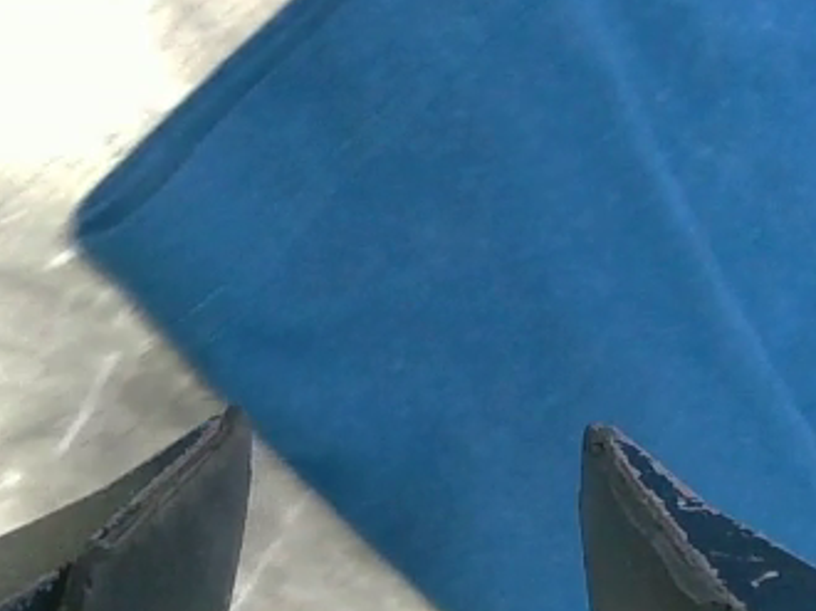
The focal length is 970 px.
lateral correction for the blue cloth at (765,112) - Right by 0.081 m
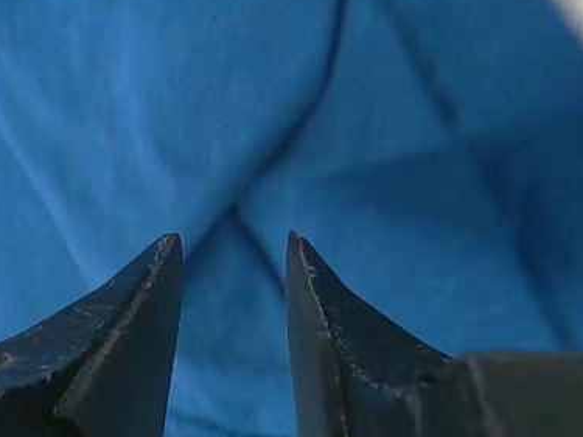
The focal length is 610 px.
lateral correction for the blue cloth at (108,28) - Left by 0.037 m
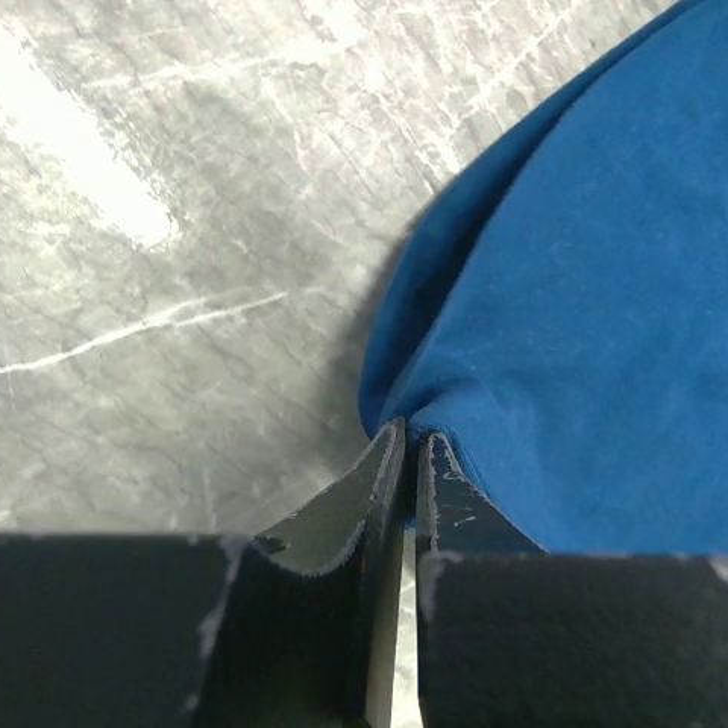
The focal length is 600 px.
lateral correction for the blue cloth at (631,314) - Right by 0.099 m
